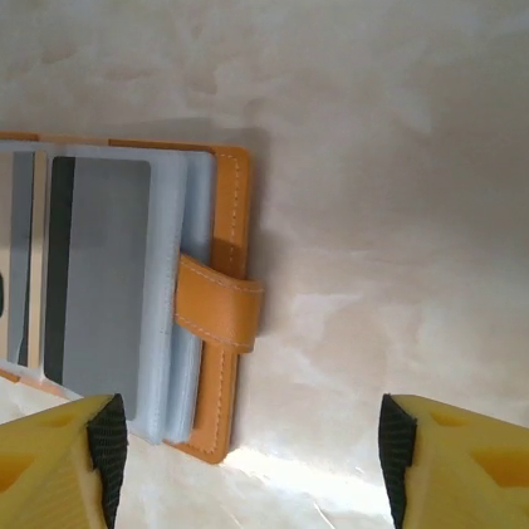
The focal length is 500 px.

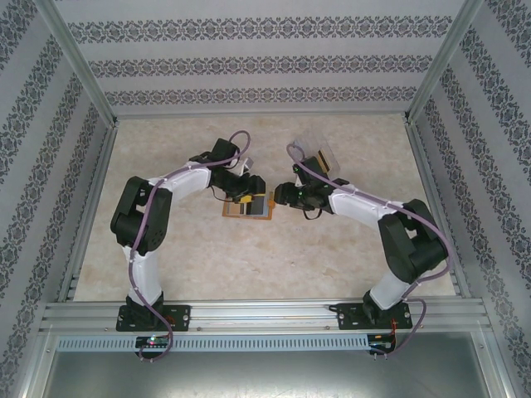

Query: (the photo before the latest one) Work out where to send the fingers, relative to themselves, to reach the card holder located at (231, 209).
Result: left: 0.01 meters; up: 0.01 meters; forward: 0.07 meters
